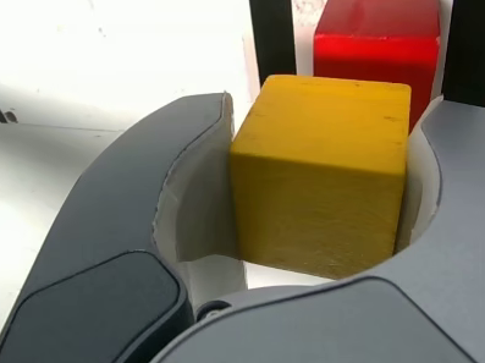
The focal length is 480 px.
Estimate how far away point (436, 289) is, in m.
0.061
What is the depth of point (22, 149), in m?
0.312
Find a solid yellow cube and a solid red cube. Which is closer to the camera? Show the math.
Solid yellow cube: at (318, 150), depth: about 10.6 cm
Solid red cube: at (373, 37), depth: about 15.3 cm
Comparison: 10.6 < 15.3
Closer to the camera: solid yellow cube
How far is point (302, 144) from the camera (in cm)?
10.8
